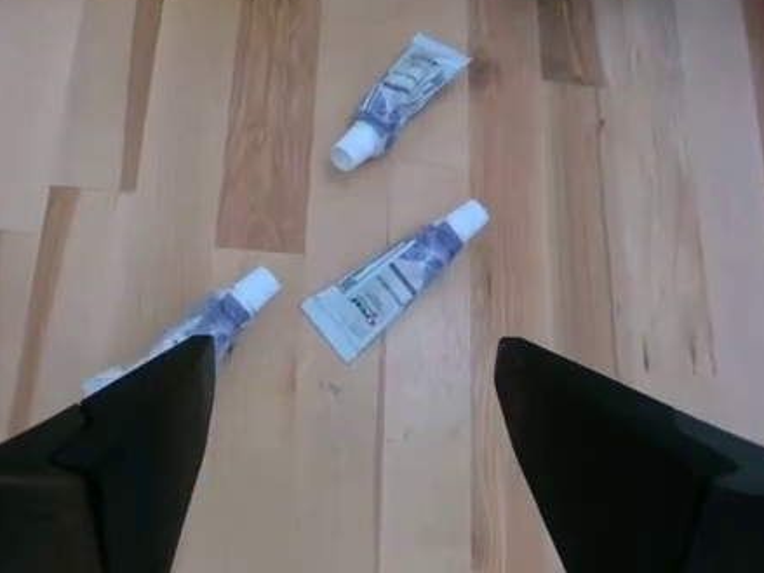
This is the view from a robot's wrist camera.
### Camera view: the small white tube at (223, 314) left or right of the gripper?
left

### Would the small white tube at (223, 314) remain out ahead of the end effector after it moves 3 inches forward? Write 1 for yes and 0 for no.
1

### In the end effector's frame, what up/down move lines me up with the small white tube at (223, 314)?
down 2.3 inches

